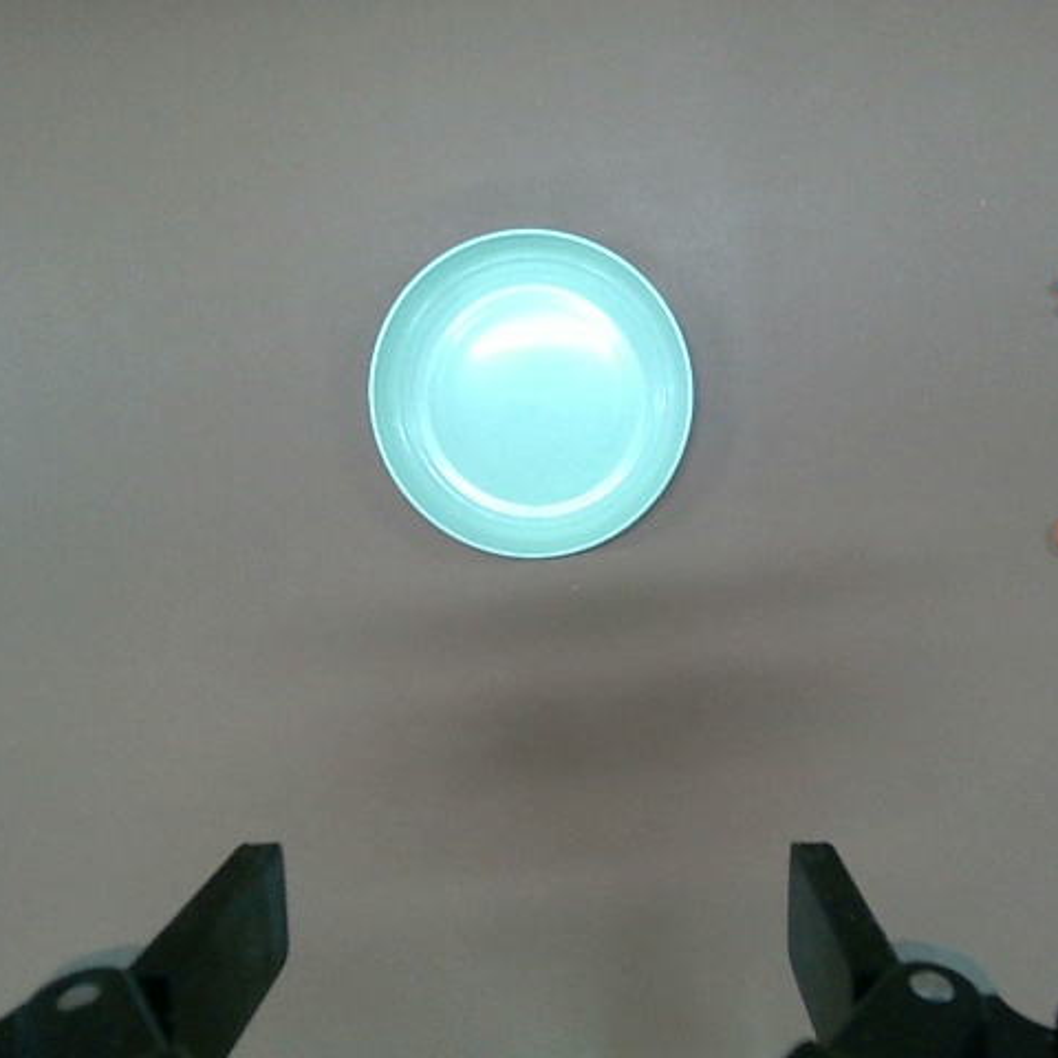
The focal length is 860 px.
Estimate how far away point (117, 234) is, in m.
0.527
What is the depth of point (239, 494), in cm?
55.1
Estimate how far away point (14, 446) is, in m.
0.549
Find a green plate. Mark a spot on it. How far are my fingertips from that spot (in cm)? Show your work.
Where the fingertips would meet: pixel (539, 861), depth ≈ 16.4 cm
Green plate: pixel (532, 395), depth ≈ 53.5 cm
Forward = object depth − fingertip depth = 53.5 − 16.4 = 37.1 cm
Right of the fingertips ≈ -2.8 cm
Down from the fingertips ≈ -15.1 cm
Distance = √(forward² + right² + down²) = √(37.1² + (-2.8)² + (-15.1)²) = 40.2 cm
